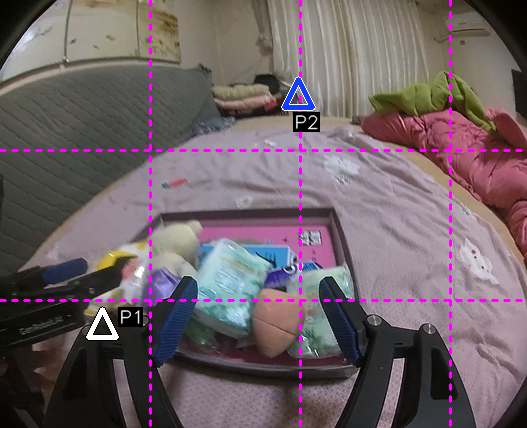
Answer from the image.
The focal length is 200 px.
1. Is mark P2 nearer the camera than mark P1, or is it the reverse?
Mark P1
